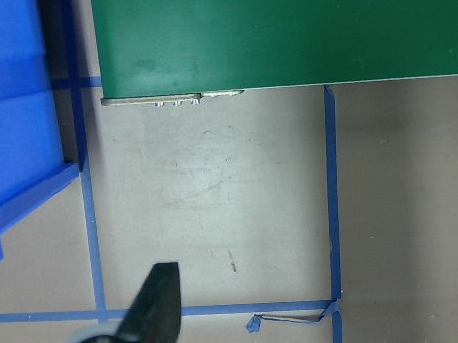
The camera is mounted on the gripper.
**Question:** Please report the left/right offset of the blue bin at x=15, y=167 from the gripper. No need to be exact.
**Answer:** left 230 millimetres

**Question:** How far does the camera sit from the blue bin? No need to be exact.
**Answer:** 367 millimetres

